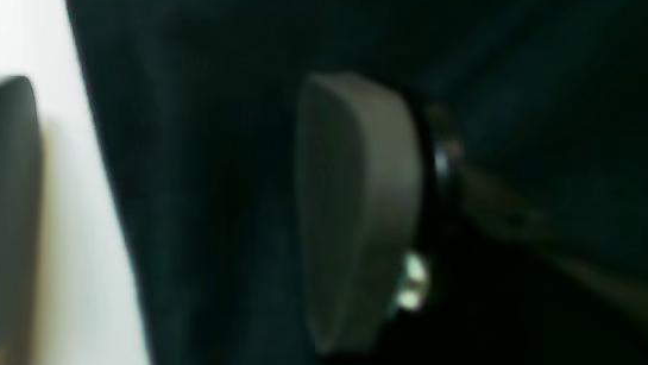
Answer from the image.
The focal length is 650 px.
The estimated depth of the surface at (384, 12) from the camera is 12.5 centimetres.
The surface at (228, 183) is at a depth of 11.0 centimetres.
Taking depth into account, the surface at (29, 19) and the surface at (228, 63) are 4.4 centimetres apart.
